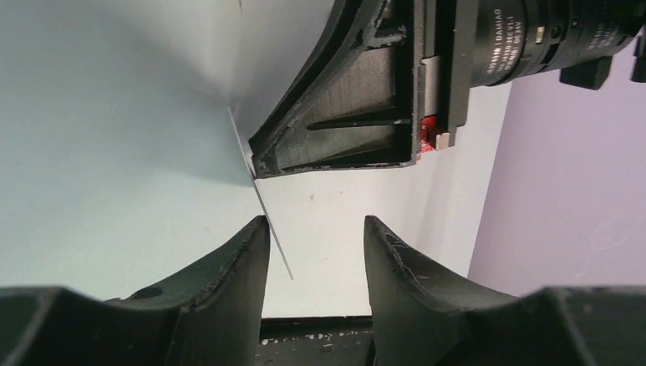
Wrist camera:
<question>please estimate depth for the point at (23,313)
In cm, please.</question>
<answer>3.2 cm</answer>
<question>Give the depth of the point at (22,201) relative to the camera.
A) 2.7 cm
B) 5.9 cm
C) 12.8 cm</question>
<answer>C) 12.8 cm</answer>
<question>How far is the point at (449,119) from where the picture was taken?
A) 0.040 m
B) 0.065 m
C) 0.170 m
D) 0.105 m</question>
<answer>C) 0.170 m</answer>
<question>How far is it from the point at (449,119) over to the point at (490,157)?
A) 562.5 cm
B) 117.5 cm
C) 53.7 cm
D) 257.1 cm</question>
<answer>C) 53.7 cm</answer>
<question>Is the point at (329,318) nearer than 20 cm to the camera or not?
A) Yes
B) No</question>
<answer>B) No</answer>
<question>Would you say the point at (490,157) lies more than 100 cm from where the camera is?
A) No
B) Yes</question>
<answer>A) No</answer>
